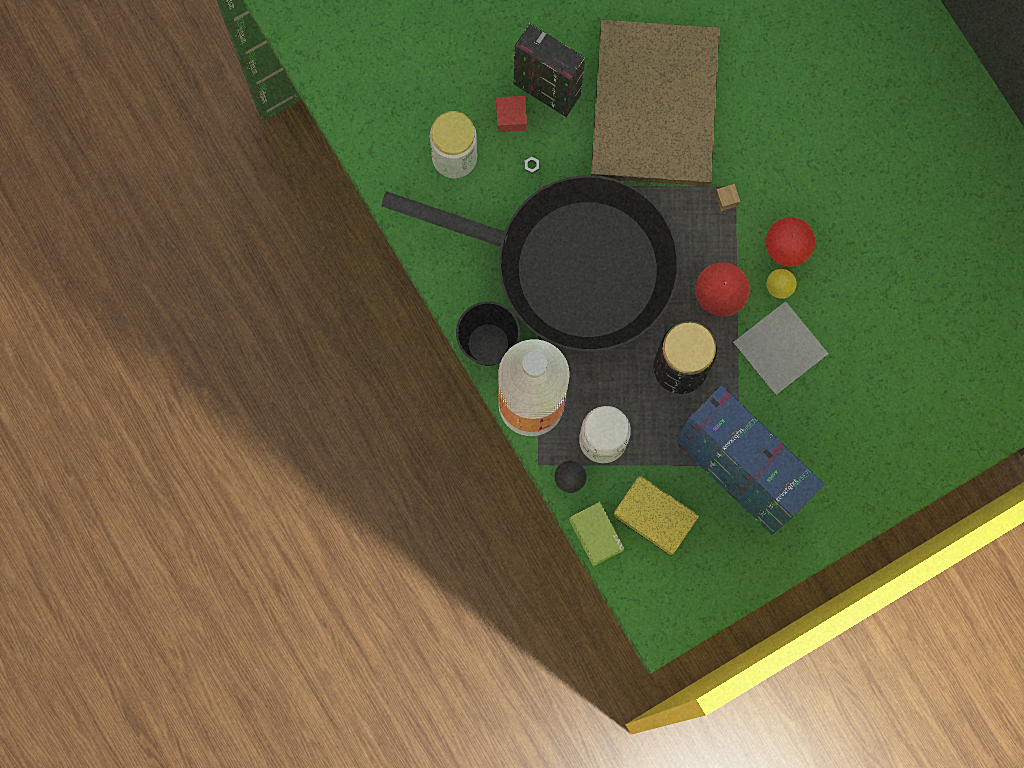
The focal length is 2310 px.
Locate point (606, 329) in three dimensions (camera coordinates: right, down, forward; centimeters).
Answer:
(12.7, -7.3, 310.1)

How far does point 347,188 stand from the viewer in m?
4.104

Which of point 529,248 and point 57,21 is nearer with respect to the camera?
point 529,248

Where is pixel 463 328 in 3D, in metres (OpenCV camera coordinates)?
(-0.064, -0.073, 3.050)

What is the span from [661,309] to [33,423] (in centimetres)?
142.3

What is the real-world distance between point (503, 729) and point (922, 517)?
813mm

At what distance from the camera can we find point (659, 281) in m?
3.103

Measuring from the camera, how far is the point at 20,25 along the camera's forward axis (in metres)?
4.150

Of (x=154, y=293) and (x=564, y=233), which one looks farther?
(x=154, y=293)

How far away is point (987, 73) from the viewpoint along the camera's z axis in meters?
3.167

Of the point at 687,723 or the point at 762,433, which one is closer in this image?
the point at 762,433

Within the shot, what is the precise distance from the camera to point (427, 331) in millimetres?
4063

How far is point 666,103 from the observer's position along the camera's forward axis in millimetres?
3133

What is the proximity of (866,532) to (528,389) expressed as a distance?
0.545 m

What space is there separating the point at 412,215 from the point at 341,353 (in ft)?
3.337

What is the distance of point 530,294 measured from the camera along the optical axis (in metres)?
3.108

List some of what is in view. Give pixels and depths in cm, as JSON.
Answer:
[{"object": "cup", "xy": [487, 332], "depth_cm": 310.0}, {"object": "pan", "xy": [577, 259], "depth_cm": 311.7}]

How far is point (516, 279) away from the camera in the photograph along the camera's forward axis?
3103mm
